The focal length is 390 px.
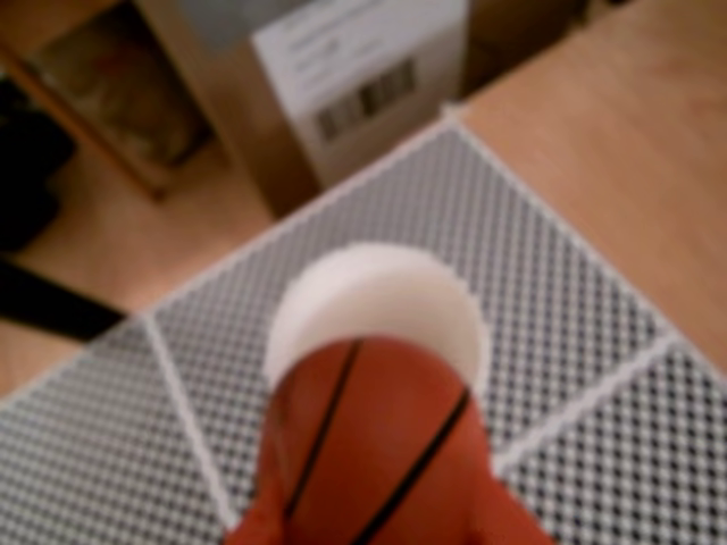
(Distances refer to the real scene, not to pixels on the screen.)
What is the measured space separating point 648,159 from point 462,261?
0.158 meters

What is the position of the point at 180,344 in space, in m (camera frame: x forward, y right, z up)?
(0.287, -0.132, -0.048)

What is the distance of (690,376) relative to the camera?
9.15 inches

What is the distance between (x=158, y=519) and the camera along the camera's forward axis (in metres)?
0.244

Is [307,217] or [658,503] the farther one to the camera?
[307,217]

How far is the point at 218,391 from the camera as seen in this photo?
0.885 feet

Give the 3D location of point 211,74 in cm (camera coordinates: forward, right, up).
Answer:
(33.0, -12.5, 17.0)

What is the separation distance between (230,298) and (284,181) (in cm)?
21.6

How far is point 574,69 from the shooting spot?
0.329m

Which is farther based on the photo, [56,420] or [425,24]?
[425,24]

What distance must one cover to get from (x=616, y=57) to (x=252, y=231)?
2.690ft

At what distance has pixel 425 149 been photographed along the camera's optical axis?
320 mm

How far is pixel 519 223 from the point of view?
28.4cm

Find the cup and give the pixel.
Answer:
(382, 291)

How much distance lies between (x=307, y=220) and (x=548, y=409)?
212 millimetres

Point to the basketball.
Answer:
(375, 436)

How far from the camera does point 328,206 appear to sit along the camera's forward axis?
0.313m

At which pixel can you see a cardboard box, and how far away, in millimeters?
(351,69), 400 millimeters

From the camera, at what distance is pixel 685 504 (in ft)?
0.682

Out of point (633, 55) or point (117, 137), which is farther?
point (117, 137)
